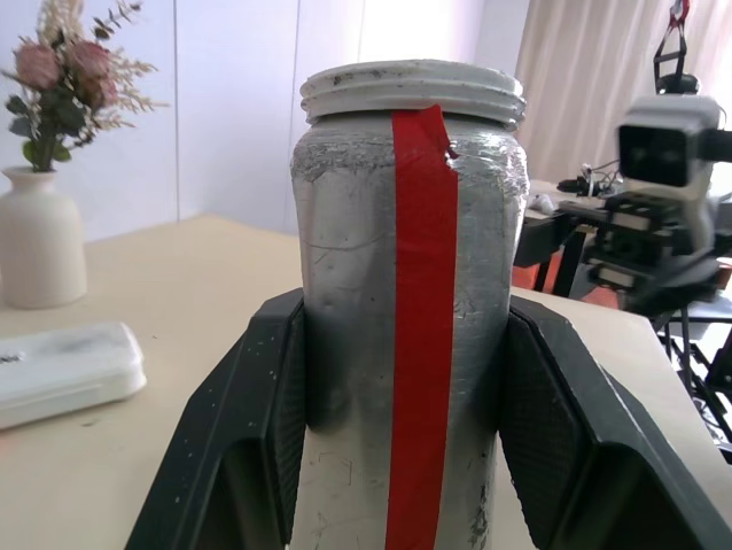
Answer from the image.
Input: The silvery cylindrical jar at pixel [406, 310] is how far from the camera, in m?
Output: 0.072 metres from the camera.
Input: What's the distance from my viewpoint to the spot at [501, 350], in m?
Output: That's 0.082 metres.
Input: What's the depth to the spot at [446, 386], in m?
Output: Somewhere near 0.075 metres.
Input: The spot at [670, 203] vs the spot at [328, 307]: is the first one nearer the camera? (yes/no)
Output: no
